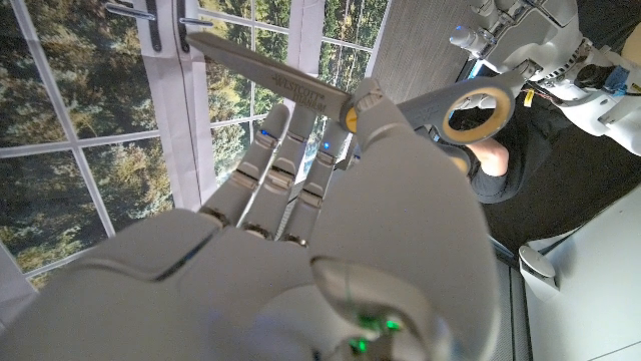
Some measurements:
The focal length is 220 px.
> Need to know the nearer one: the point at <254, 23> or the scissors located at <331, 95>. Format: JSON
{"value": "scissors located at <331, 95>"}
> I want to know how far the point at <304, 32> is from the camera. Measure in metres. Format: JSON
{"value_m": 0.625}
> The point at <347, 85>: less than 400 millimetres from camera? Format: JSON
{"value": false}
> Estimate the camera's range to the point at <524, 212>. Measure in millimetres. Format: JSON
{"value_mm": 1615}
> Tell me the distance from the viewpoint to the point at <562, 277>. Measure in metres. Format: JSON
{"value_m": 1.373}
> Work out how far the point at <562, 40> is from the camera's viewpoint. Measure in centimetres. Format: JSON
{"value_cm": 26.8}
